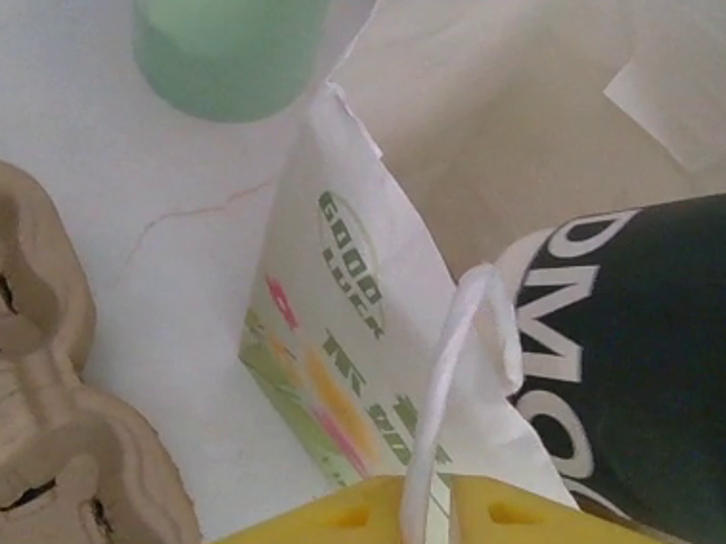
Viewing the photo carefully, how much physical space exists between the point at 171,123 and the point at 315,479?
0.694 ft

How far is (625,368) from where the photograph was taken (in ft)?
0.444

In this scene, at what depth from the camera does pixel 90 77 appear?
16.94 inches

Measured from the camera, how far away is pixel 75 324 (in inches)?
12.23

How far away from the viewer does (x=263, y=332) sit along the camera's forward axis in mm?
320

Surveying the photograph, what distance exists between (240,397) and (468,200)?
0.155 meters

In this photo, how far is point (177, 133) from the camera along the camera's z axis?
43.0 centimetres

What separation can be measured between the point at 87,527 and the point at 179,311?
4.55 inches

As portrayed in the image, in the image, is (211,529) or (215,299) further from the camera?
(215,299)

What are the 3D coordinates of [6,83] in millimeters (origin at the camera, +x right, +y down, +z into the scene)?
(-194, -103, 418)

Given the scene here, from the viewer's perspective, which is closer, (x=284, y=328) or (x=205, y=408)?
(x=284, y=328)

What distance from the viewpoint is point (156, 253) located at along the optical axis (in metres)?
0.406

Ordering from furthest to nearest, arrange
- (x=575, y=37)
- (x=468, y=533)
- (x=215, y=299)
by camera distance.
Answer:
(x=215, y=299) > (x=575, y=37) > (x=468, y=533)

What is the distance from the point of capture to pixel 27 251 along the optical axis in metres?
0.317

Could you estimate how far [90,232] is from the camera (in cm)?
40.2

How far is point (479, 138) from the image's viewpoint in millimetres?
307

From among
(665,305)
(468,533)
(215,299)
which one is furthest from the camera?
(215,299)

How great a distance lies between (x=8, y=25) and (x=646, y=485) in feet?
1.396

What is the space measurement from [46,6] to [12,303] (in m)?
0.193

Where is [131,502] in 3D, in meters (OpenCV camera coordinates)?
(-0.088, 0.088, 0.299)

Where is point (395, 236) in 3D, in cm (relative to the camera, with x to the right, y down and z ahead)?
(0.7, -0.8, 15.8)

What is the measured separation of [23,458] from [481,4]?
0.242 metres

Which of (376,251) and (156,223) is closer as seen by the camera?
(376,251)
